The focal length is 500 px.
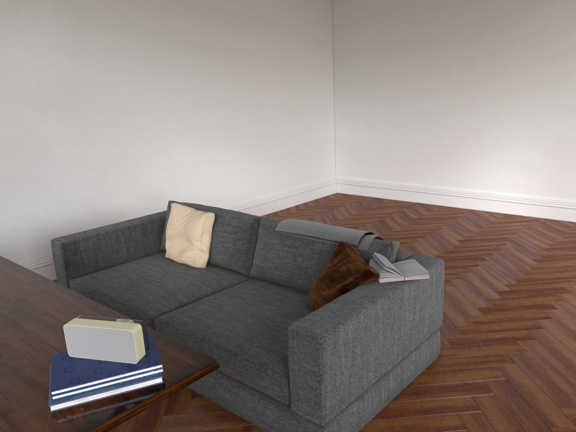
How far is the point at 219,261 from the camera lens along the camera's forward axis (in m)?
3.81

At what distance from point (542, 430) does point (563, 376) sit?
0.57m

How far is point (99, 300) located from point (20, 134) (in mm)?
1939

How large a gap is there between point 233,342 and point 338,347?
0.68 metres

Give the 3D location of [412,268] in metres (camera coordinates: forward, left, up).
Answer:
(2.76, -0.69, -0.23)

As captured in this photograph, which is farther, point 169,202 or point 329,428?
point 169,202

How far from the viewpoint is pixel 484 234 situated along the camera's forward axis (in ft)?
18.3

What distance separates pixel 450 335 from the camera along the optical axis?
3.41 meters

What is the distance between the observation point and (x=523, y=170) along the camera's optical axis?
6129 mm

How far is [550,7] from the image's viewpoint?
5.54 metres

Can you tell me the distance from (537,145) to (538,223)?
0.93 metres

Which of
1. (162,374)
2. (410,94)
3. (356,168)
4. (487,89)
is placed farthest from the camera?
(356,168)

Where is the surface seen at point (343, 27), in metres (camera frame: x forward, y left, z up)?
(7.33, -0.81, 2.93)

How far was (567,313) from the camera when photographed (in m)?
3.64

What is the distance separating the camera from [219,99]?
604 centimetres

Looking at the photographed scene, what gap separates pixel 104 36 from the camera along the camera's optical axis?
4858 mm

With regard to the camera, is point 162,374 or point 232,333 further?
point 232,333

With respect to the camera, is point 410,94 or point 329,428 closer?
point 329,428

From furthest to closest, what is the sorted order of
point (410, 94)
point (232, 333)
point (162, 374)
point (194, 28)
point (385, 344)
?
point (410, 94) → point (194, 28) → point (232, 333) → point (385, 344) → point (162, 374)

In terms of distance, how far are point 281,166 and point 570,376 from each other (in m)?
4.82

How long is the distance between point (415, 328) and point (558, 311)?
1525 mm

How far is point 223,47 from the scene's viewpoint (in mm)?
5962

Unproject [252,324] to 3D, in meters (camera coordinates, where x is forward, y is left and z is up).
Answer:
(2.84, 0.20, -0.55)
